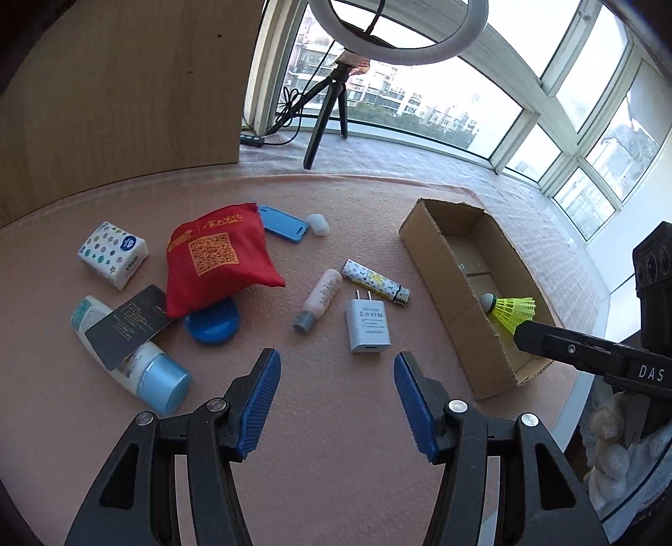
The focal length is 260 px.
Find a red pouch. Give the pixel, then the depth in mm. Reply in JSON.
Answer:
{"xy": [219, 261], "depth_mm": 184}

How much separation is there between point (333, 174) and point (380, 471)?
40.5 centimetres

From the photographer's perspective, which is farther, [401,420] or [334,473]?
[401,420]

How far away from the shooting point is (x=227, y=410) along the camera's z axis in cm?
7.1

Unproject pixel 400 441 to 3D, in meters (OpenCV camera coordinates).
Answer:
(0.057, 0.141, 0.201)

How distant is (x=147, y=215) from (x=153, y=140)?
0.122m

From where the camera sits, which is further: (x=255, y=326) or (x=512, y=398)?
(x=512, y=398)

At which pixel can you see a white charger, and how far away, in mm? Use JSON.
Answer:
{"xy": [368, 326], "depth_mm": 234}

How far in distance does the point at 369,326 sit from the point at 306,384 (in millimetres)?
77

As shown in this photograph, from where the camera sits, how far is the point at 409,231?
1.084 feet

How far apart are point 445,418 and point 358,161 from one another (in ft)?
1.596

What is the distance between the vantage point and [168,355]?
182 mm

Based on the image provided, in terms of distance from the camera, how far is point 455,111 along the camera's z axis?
23.20 inches

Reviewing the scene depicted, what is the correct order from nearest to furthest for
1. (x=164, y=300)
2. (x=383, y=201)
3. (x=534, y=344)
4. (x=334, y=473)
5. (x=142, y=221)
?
(x=534, y=344), (x=334, y=473), (x=164, y=300), (x=142, y=221), (x=383, y=201)

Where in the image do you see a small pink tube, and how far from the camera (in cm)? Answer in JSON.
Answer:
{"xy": [321, 294], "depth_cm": 24.1}

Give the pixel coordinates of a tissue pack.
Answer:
(114, 254)

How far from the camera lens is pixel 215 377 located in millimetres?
187

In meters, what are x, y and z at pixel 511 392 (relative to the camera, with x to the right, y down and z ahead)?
(0.233, 0.141, 0.267)

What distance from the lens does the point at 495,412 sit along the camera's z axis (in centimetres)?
24.4

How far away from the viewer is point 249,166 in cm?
35.6

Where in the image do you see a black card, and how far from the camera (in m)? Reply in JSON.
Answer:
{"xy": [126, 332], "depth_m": 0.155}

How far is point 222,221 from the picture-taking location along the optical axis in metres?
0.216

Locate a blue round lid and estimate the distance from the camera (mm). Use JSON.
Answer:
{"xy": [214, 324], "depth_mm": 200}
